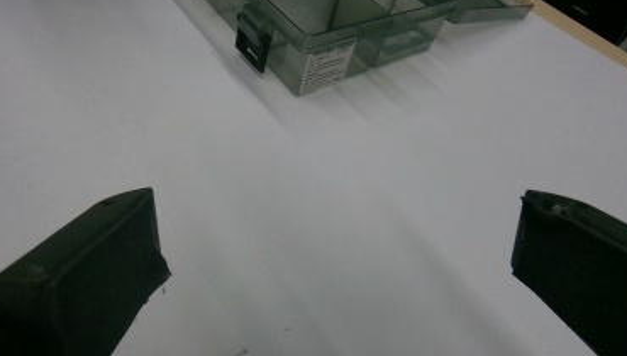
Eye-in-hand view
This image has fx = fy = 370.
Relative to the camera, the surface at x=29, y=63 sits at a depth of 19.3 cm.
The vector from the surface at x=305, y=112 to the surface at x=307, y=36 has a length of 4.3 cm.
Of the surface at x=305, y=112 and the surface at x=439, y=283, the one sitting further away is the surface at x=305, y=112.
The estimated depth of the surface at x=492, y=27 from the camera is 32.0 cm.
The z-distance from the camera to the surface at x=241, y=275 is 15.0 cm.
